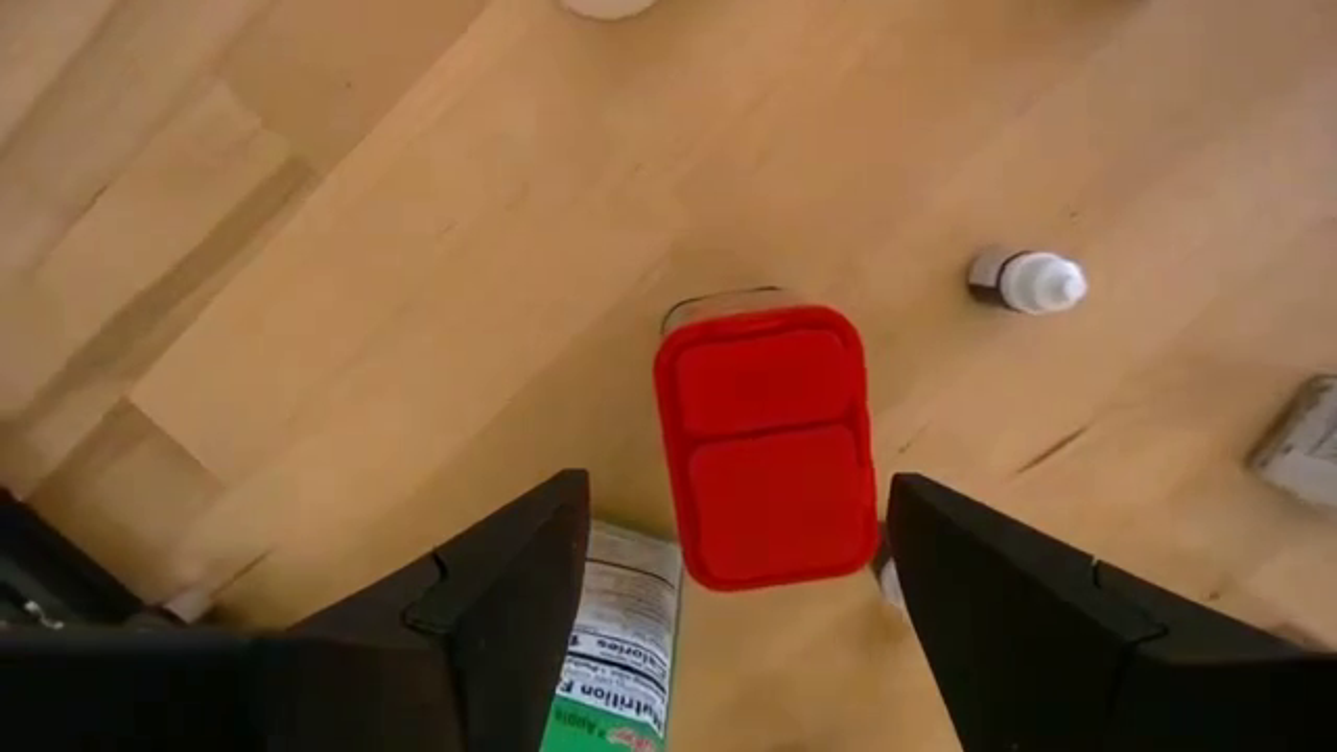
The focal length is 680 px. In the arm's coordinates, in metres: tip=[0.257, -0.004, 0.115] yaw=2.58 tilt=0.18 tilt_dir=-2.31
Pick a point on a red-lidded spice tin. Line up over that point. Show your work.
Red-lidded spice tin: at (767, 443)
Where the gripper would land: (712, 432)
Offset right in the image ≈ 0.012 m
Offset up in the image ≈ -0.003 m
Image right, in the arm's axes = (cos(yaw), sin(yaw)) = (cos(2.58), sin(2.58)) = (-0.846, 0.533)
Image up, in the arm's axes = (-sin(yaw), cos(yaw)) = (-0.533, -0.846)
Move = offset right × image right + offset up × image up = 0.012 × (-0.846, 0.533) + (-0.003) × (-0.533, -0.846) = (-0.009, 0.009) m
Target = tip + move = (0.257, -0.004) + (-0.009, 0.009) = (0.248, 0.005) m
Distance to move = √((-0.009)² + 0.009²) = 0.013 m
Already lined up (within 0.02 m)? 0.013 < 0.02, so yes
